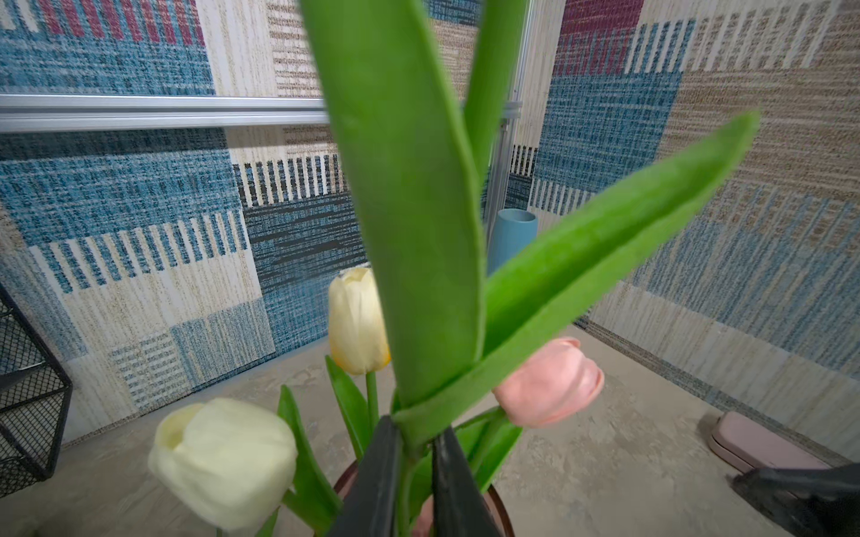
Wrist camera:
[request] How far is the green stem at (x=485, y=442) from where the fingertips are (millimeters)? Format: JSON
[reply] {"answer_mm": 77}
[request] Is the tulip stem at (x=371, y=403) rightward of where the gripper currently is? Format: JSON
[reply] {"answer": false}
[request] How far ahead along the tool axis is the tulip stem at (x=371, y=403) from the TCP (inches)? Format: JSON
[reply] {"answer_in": 2.1}
